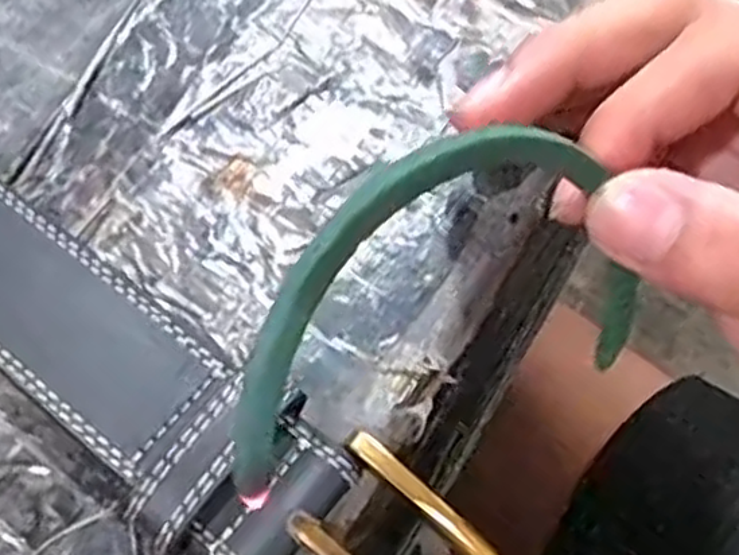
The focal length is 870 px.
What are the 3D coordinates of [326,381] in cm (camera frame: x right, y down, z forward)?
(-1.0, 2.4, 19.7)

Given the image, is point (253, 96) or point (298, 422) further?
point (253, 96)

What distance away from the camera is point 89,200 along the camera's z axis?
220 millimetres

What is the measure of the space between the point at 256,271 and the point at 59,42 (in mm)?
97

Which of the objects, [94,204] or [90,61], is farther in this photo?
[90,61]

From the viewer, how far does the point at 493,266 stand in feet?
0.70

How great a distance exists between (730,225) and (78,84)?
17.1cm

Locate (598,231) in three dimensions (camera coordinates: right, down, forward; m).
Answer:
(0.047, -0.009, 0.180)

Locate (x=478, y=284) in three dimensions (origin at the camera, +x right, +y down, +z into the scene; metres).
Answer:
(0.026, 0.002, 0.212)

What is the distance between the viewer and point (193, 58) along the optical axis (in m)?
0.24

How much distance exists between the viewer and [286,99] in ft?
0.77

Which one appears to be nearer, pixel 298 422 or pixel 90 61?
pixel 298 422

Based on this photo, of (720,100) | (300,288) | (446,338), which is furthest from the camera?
(446,338)

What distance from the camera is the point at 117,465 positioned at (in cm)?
17.8

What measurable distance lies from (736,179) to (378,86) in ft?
0.31

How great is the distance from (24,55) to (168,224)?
0.07 meters

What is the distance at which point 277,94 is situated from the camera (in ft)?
0.77

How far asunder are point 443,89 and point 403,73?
0.01 m

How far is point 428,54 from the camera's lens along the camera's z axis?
9.55 inches

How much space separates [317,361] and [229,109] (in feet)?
0.25

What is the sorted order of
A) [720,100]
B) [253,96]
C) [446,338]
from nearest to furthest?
1. [720,100]
2. [446,338]
3. [253,96]

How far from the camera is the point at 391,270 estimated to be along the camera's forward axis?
21.0 cm

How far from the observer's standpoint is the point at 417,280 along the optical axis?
0.687 ft
